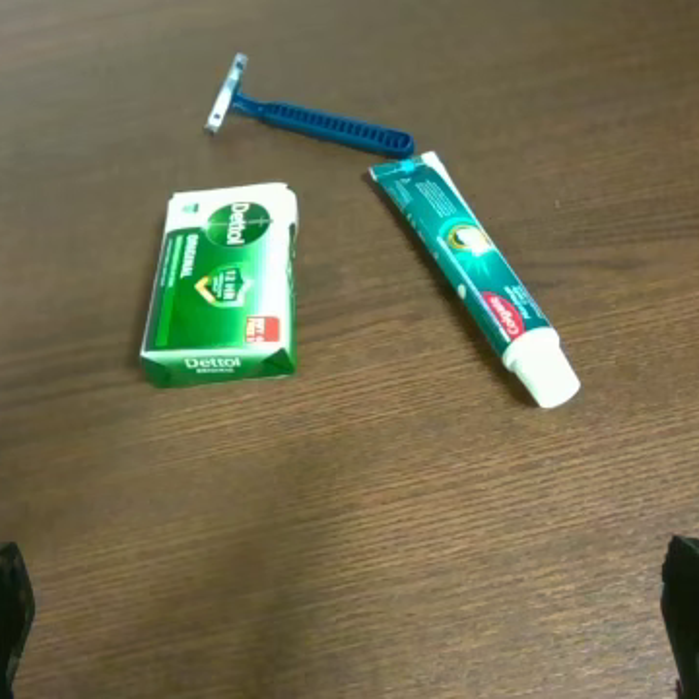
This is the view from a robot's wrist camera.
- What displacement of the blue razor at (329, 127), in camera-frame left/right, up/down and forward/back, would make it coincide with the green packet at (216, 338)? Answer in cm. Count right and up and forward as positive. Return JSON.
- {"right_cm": -4.2, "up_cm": -11.2, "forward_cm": -9.1}
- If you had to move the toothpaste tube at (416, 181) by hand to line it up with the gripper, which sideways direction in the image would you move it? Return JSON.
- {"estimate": "left"}
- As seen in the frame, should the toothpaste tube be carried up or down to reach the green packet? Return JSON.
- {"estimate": "down"}
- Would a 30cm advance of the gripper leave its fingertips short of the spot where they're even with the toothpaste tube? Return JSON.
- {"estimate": false}
